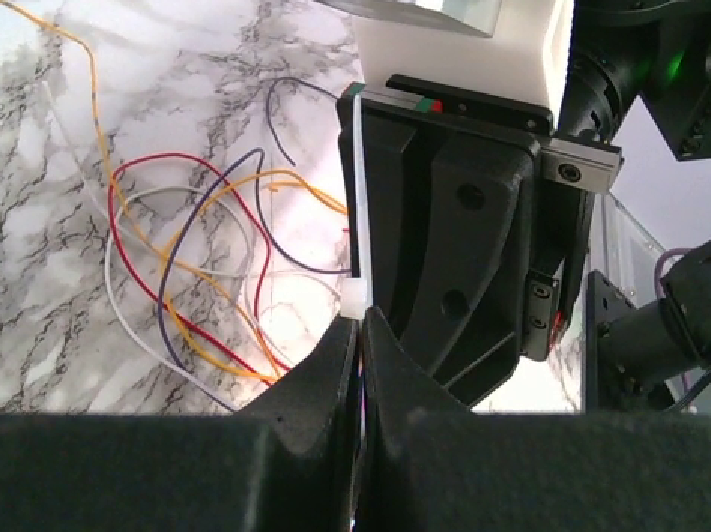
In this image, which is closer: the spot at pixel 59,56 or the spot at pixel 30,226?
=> spot at pixel 30,226
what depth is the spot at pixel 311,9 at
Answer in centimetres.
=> 50.7
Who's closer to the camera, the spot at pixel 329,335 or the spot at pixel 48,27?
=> spot at pixel 329,335
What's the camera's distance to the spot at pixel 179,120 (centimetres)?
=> 33.9
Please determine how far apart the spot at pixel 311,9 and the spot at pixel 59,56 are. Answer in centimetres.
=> 25.7
